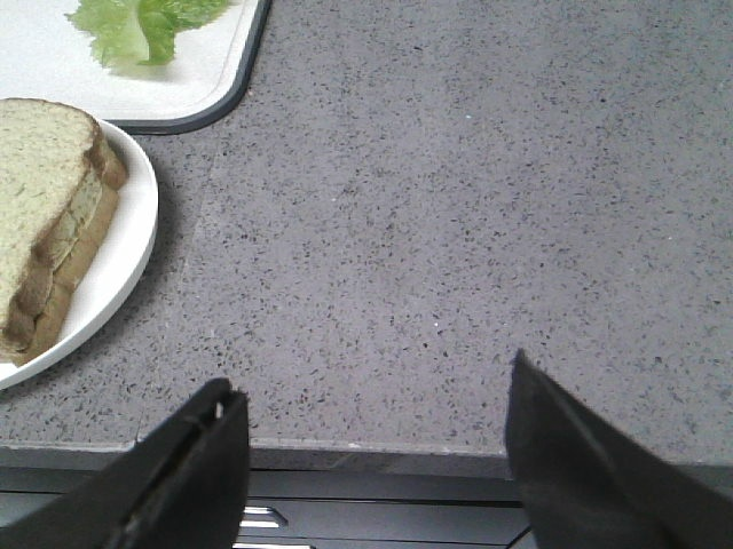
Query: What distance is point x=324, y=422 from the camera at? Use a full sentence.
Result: From the lens, point x=324, y=422 is about 25.1cm away.
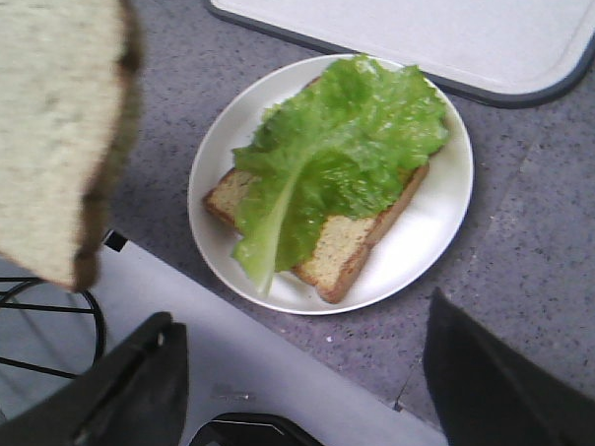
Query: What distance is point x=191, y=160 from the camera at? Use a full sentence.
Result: From the lens, point x=191, y=160 is about 37.0cm away.
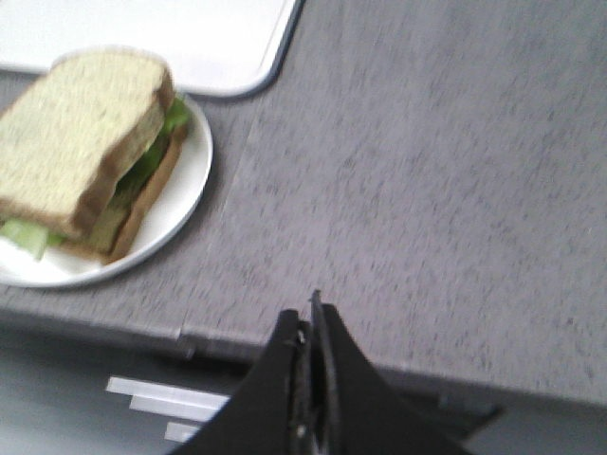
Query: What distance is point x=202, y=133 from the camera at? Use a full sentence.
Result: From the lens, point x=202, y=133 is about 35.9cm away.
